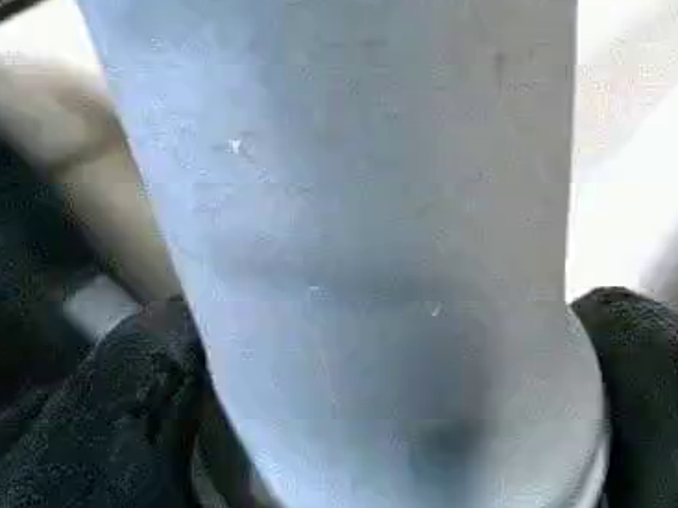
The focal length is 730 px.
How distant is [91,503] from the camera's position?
0.064 metres

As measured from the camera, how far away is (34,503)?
0.210 ft

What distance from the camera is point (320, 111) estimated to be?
5.0cm

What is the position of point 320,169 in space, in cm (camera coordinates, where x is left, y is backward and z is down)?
(0.1, -5.2, -0.6)

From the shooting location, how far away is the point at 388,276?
0.057 m

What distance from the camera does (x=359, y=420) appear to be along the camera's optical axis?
0.064 m

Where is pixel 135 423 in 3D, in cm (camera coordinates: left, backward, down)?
(2.0, -7.1, 1.7)

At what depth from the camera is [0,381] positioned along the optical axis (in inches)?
6.96

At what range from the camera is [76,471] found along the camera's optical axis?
66mm

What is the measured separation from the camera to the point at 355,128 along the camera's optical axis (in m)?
0.050

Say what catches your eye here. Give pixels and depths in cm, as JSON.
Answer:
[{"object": "upright leg", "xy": [324, 167], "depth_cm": 5.2}]
